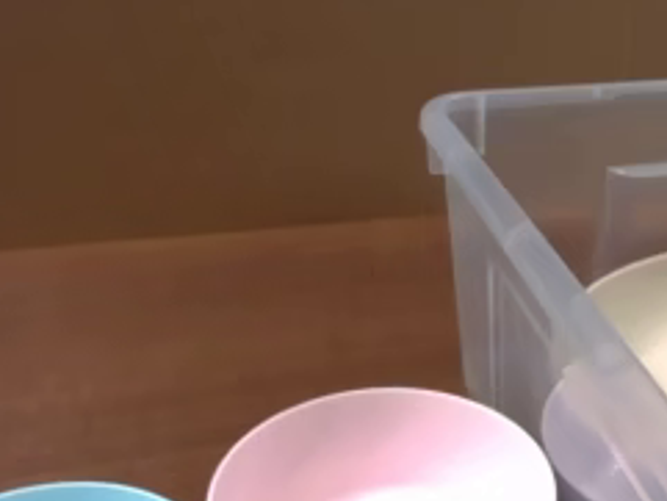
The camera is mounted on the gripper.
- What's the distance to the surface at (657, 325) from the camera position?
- ~0.378 meters
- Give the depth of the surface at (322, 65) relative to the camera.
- ~0.581 meters
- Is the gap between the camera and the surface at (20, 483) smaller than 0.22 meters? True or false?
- False
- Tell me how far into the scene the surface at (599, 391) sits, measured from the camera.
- ~0.210 meters
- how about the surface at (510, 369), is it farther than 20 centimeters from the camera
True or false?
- True
